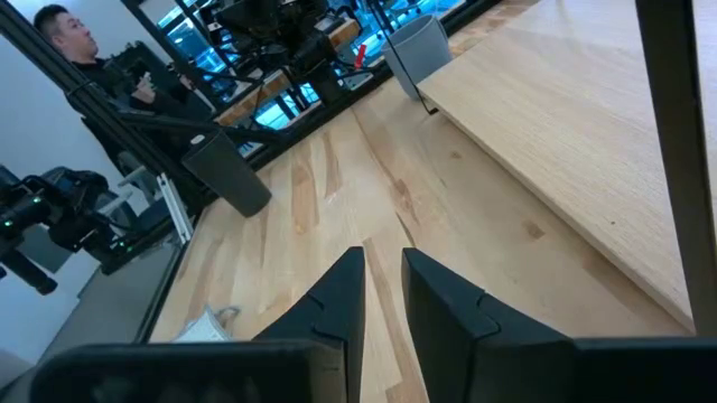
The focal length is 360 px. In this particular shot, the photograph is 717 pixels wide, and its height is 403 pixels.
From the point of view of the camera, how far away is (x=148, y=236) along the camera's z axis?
2.627 ft

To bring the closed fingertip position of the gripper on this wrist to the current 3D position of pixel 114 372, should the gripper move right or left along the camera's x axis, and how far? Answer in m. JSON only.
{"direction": "left", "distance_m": 0.034}

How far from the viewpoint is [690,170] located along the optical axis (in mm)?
81

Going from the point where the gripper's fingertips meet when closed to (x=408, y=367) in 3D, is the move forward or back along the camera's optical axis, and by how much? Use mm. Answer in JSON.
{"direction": "forward", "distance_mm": 131}

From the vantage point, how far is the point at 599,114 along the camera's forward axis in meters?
0.24

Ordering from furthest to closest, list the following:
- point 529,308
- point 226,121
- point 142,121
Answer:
1. point 226,121
2. point 142,121
3. point 529,308

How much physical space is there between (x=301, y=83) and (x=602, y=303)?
0.61m

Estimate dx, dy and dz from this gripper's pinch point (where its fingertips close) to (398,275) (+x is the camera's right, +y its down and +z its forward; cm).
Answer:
(2.4, 4.5, 19.8)

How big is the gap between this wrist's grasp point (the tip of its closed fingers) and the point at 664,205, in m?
0.15

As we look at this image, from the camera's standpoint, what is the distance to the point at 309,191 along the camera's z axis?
533 mm

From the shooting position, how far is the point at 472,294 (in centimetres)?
7.6

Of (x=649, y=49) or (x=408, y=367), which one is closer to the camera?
(x=649, y=49)

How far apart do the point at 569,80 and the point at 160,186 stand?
0.72 m

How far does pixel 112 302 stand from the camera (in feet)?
2.13

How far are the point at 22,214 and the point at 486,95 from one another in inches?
30.41

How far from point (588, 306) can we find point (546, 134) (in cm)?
12.0

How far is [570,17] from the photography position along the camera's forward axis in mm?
365

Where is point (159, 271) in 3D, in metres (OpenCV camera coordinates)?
(-0.345, 0.125, 0.633)

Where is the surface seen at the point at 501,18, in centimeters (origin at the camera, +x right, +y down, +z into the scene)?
(24.1, -30.3, 60.4)

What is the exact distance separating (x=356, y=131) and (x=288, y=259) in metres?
0.27

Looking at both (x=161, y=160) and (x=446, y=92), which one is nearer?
(x=446, y=92)

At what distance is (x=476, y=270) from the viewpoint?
26.5 cm

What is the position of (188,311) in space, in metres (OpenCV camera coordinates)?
(-0.218, 0.145, 0.470)

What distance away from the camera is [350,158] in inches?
21.12

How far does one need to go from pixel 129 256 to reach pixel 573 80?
2.894ft

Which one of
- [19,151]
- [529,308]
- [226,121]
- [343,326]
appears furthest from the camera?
[19,151]
